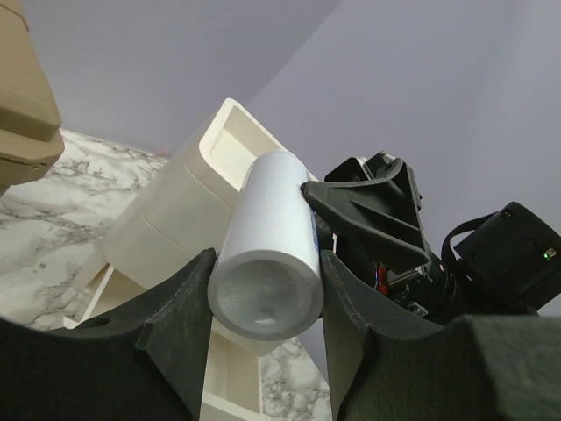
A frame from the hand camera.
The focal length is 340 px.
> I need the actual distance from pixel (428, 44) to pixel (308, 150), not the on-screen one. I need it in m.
0.327 meters
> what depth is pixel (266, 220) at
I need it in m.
0.139 meters
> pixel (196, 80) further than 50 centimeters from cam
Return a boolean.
True
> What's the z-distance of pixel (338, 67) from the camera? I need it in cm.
78.0 centimeters
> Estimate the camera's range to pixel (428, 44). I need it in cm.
69.1 centimeters
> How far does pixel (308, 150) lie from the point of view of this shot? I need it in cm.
80.5 centimeters
